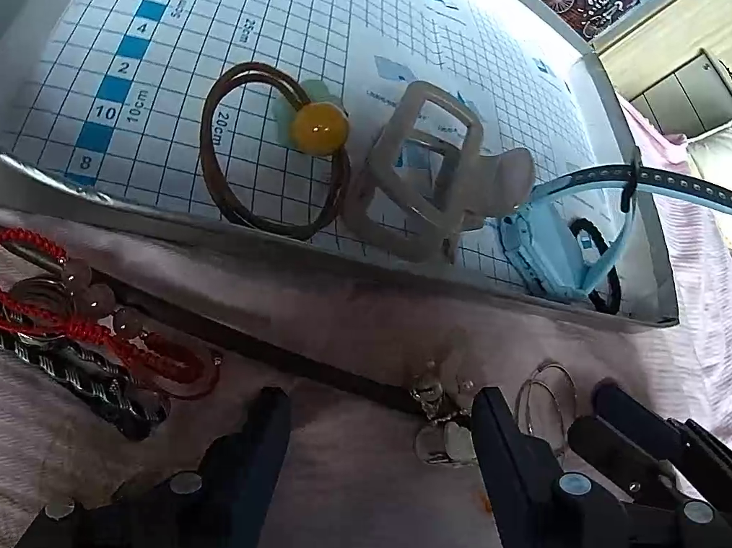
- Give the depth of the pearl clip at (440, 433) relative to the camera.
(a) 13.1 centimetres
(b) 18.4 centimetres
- a
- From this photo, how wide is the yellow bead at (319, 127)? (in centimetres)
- 1.9 centimetres
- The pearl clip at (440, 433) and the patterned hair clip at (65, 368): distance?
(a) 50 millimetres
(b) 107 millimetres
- b
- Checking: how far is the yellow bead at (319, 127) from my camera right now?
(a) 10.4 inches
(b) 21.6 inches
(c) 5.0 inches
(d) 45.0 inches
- c
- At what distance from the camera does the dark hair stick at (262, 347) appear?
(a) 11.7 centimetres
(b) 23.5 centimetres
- a
